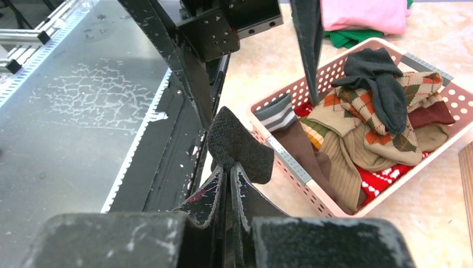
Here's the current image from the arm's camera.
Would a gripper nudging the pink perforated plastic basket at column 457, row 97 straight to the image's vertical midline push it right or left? left
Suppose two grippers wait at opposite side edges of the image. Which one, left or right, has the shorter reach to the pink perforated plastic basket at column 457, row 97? right
